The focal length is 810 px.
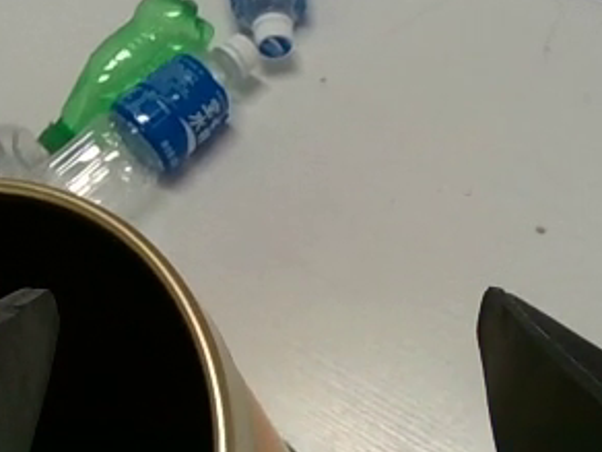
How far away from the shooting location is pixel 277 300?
1.785 feet

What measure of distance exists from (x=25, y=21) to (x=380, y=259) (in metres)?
0.41

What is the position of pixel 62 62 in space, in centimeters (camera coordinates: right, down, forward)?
(-20.4, -14.0, 69.1)

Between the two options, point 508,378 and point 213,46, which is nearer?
point 508,378

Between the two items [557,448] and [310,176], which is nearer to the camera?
[557,448]

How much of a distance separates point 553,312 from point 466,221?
0.09 metres

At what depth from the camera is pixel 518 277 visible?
527 millimetres

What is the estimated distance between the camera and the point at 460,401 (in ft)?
1.61

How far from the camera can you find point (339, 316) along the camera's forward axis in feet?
1.74

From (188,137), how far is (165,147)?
0.02 metres

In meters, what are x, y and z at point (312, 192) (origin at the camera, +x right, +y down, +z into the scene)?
(0.008, -0.024, 0.584)

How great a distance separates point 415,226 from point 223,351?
1.042 feet

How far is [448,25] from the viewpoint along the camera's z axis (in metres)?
0.65

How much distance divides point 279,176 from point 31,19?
30.1 centimetres

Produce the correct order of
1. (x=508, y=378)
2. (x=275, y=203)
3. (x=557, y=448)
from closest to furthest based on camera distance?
(x=557, y=448), (x=508, y=378), (x=275, y=203)

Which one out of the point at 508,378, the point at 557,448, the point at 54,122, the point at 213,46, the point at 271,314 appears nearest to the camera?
the point at 557,448

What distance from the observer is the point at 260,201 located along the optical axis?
588 millimetres

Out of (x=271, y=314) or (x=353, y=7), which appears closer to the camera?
(x=271, y=314)

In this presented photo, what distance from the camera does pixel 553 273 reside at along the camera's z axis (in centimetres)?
52.4

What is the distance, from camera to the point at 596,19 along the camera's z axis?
2.053 feet

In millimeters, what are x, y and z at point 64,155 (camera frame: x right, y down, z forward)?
(-175, -52, 599)

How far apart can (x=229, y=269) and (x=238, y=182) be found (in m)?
0.07

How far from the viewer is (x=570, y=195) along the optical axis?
21.72 inches
